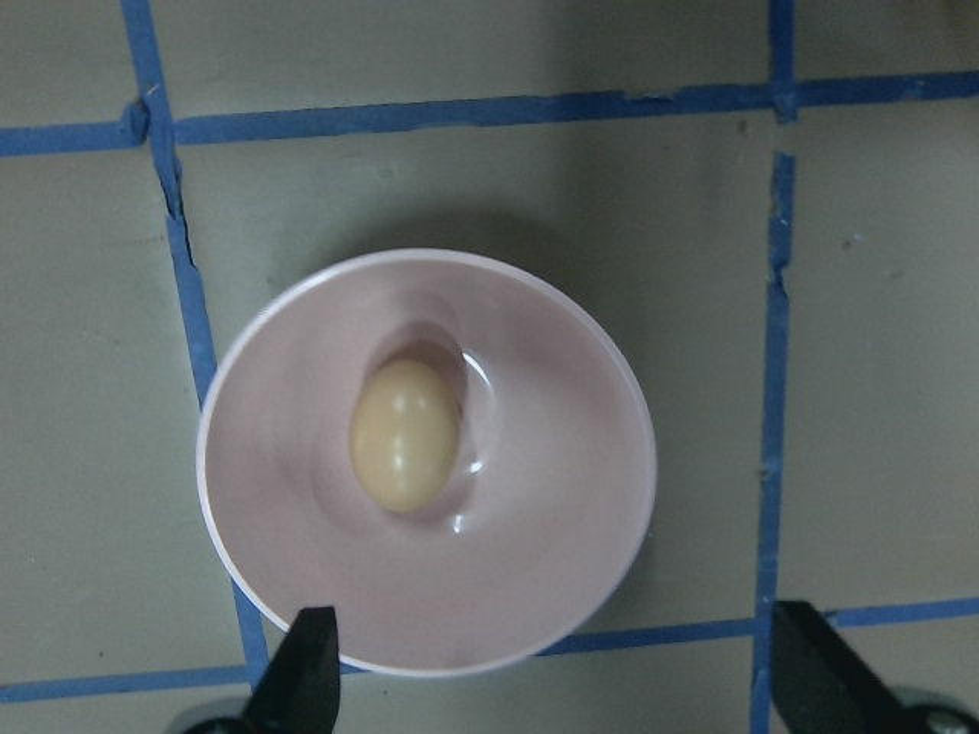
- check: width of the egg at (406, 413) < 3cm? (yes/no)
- No.
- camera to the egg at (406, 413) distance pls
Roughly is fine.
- 26cm.
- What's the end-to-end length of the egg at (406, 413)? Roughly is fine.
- 6cm.
